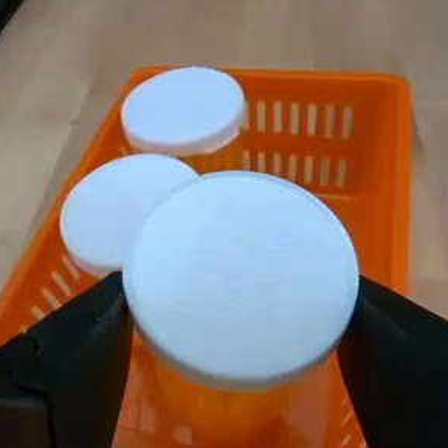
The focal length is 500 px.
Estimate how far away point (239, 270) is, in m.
0.101
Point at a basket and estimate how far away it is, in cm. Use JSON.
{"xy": [324, 138], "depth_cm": 21.2}
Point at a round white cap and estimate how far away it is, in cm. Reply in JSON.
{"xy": [117, 194], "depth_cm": 16.4}
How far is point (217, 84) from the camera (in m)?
0.190
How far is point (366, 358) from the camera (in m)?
0.086
